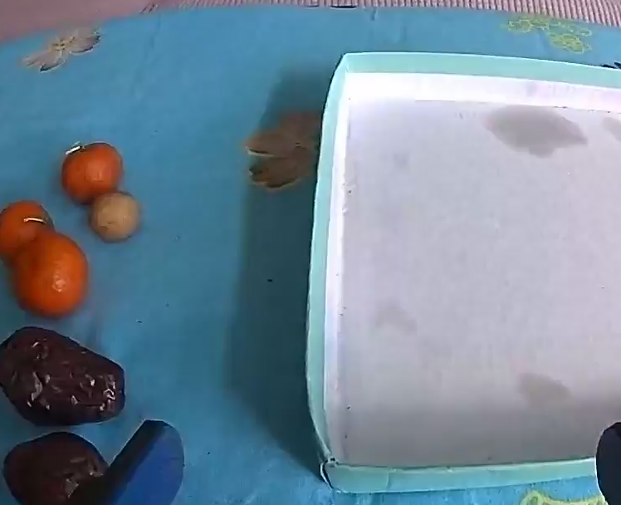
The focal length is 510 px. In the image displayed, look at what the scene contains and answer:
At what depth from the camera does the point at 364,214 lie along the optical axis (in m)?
0.236

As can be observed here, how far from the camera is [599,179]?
24.0cm

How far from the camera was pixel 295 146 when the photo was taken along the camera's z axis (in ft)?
0.925

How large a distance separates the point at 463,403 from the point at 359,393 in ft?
0.125

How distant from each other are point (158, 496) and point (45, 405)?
10.7cm

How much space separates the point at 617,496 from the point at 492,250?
5.80 inches

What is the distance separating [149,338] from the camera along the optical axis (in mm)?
204

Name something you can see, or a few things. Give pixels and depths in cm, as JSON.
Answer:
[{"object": "shallow teal tray", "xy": [320, 286], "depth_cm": 17.9}]

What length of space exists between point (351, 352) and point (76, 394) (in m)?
0.107

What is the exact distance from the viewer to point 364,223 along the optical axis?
231 mm

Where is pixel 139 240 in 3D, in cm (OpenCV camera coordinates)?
(-8.5, -0.7, 24.2)

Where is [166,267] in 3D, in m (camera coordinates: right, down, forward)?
(-0.067, 0.007, 0.229)

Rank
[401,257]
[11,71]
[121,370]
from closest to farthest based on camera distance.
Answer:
[121,370], [401,257], [11,71]

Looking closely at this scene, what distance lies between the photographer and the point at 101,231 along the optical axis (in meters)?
0.237

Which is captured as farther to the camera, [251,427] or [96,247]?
[96,247]

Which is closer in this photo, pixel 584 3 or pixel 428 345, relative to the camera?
pixel 428 345

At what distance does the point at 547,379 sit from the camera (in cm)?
17.3

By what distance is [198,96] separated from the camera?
0.327 metres
